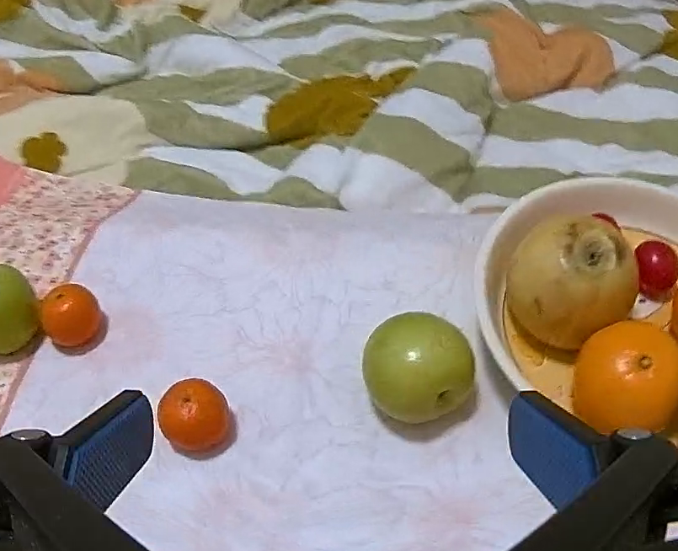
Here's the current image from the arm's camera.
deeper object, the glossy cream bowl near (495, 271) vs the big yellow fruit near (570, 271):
the glossy cream bowl
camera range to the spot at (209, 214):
43.5 cm
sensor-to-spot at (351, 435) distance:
30.9 cm
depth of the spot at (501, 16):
90.0 cm
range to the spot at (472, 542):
26.8 cm
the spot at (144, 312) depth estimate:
36.7 cm
